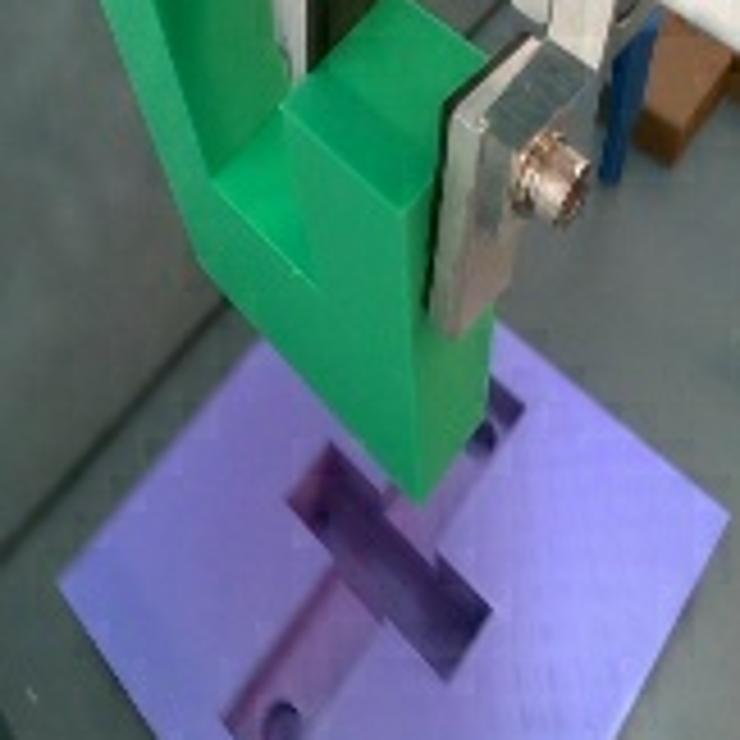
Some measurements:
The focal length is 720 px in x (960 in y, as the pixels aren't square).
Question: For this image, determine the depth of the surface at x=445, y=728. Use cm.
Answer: 30.5 centimeters

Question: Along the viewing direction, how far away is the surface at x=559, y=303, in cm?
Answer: 45.5 centimeters

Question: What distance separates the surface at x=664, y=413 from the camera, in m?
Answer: 0.418 meters

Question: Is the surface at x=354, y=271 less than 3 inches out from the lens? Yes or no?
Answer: No

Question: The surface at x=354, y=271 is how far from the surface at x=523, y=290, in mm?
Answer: 325 millimeters

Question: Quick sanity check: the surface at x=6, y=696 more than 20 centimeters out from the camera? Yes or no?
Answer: Yes

